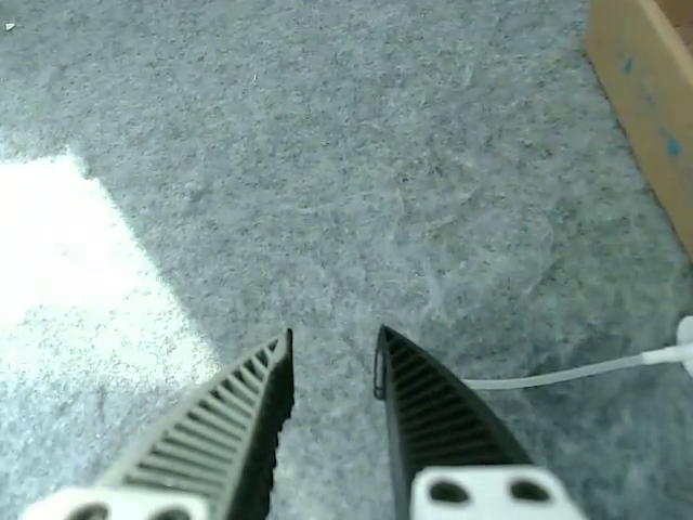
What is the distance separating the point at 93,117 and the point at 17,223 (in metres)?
0.078

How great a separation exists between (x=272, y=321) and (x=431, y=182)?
3.73 inches

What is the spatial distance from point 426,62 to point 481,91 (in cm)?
3.8

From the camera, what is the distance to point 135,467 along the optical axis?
0.259ft

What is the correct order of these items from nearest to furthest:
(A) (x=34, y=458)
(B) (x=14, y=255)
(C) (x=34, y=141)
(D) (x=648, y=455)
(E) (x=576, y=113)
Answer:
1. (D) (x=648, y=455)
2. (A) (x=34, y=458)
3. (E) (x=576, y=113)
4. (B) (x=14, y=255)
5. (C) (x=34, y=141)

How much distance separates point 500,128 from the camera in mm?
231

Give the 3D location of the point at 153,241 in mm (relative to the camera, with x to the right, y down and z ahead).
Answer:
(-95, -10, 241)

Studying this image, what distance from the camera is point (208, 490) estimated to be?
7.6 cm

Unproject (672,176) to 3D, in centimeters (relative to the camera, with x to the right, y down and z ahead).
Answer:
(12.0, -3.2, 18.1)

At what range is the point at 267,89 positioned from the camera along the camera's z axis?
0.278m

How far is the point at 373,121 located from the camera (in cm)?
24.9

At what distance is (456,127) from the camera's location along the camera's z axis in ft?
0.776

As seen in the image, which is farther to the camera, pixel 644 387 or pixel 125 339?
pixel 125 339

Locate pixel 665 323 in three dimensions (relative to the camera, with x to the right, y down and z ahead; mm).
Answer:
(113, 22, 174)

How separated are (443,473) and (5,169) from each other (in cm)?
31.9

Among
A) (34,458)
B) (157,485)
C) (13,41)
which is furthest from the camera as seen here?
(13,41)

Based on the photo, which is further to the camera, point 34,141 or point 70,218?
point 34,141

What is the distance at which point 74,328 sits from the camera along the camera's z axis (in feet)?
0.740

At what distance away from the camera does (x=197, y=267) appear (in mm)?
227

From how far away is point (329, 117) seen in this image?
25.8cm

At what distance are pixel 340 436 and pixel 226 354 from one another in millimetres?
59

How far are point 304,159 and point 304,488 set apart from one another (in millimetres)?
150

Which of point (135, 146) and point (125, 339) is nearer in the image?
point (125, 339)
